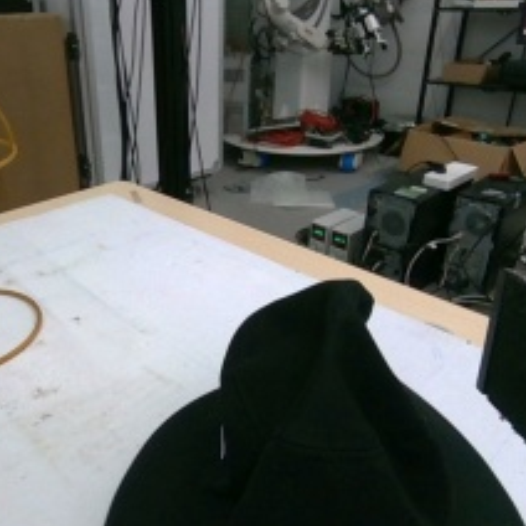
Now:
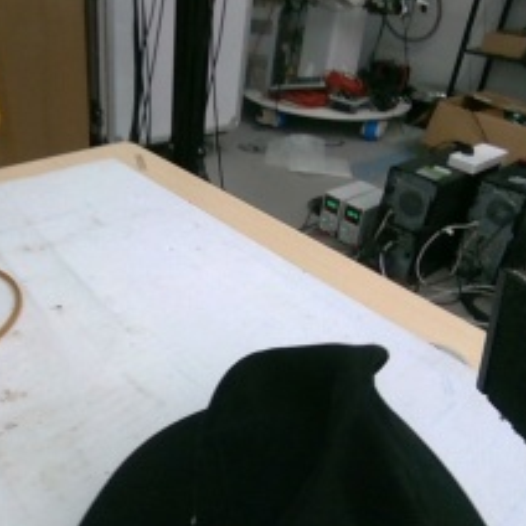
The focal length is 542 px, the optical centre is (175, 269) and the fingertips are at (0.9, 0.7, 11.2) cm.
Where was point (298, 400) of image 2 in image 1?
[302, 331]
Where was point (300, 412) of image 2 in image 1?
[304, 339]
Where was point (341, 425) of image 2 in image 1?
[335, 327]
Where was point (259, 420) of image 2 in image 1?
[270, 354]
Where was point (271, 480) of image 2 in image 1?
[285, 394]
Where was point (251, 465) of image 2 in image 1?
[268, 388]
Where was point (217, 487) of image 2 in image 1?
[240, 413]
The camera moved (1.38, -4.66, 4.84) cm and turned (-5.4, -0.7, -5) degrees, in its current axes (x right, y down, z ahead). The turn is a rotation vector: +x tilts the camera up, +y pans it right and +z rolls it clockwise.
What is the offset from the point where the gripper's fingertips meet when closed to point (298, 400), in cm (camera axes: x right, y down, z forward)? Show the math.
Match in image 1: (302, 331)
Lens distortion: small
Without the rotation = (302, 331) rotated by (5.4, 0.7, 5) degrees = (304, 291)
Shift in y = 291 - 400 = -109 px
Pixels from centre = 291 - 269 = 22 px
Depth = (focal length * move down - pixels from centre * move ahead) / shift = (542 * (-4.66) - 22 * 4.84) / (-109) = (-2525.72 - 106.48) / (-109) = -2632.2 / (-109) = 24.1 cm
Right of the camera = (x - centre x) * depth / focal length = (298 - 175) * 24.1 / 542 = 5.5 cm
Down from the camera = (y - centre y) * depth / focal length = (400 - 269) * 24.1 / 542 = 5.8 cm
From the fingertips = (right, down, depth) - fingertips = (5.5, 5.8, 24.1) - (0.9, 0.7, 11.2) = (4.6, 5.1, 12.9) cm
Is that point where the fingertips would close? no
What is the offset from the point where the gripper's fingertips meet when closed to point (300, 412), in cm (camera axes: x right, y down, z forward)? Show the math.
Match in image 1: (304, 339)
Lens distortion: small
Without the rotation = (304, 339) rotated by (5.4, 0.7, 5) degrees = (306, 299)
Shift in y = 299 - 412 = -113 px
Pixels from centre = 299 - 269 = 30 px
Depth = (focal length * move down - pixels from centre * move ahead) / shift = (542 * (-4.66) - 30 * 4.84) / (-113) = (-2525.72 - 145.2) / (-113) = -2670.92 / (-113) = 23.6 cm
Right of the camera = (x - centre x) * depth / focal length = (300 - 175) * 23.6 / 542 = 5.4 cm
Down from the camera = (y - centre y) * depth / focal length = (412 - 269) * 23.6 / 542 = 6.2 cm
From the fingertips = (right, down, depth) - fingertips = (5.4, 6.2, 23.6) - (0.9, 0.7, 11.2) = (4.5, 5.5, 12.4) cm
Is that point where the fingertips would close? no
